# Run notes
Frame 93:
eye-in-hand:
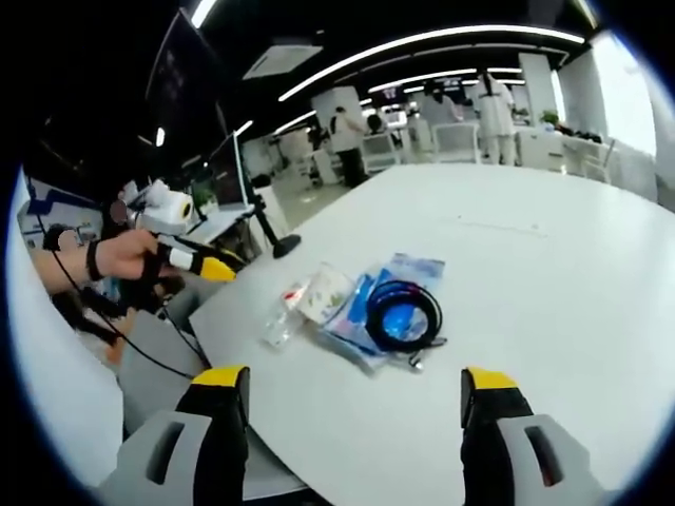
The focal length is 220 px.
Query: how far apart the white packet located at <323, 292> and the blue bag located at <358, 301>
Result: approximately 6.0 cm
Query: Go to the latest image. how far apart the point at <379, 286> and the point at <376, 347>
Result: approximately 9.7 cm
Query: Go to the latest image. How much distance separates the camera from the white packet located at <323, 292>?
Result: approximately 31.8 cm
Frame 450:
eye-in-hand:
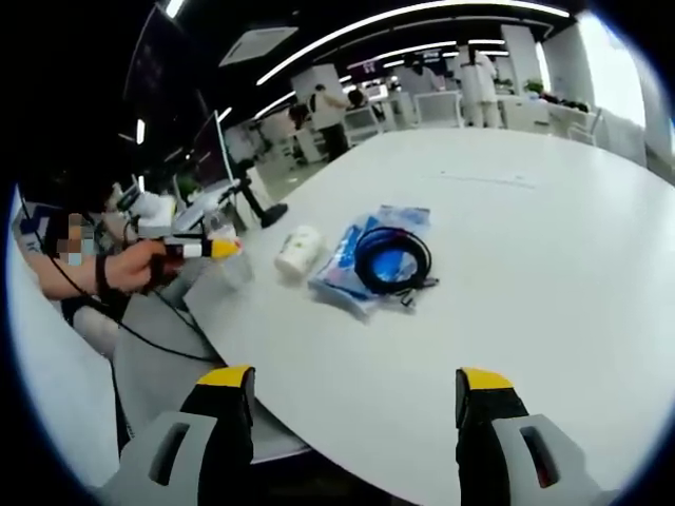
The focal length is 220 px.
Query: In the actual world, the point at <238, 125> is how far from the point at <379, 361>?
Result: approximately 575.6 cm
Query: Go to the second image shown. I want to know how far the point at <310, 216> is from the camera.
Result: approximately 55.3 cm
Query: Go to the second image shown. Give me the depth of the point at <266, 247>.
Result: approximately 51.1 cm
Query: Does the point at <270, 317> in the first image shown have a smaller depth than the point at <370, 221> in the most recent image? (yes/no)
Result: no
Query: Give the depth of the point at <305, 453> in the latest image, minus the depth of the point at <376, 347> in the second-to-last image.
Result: -9.8 cm
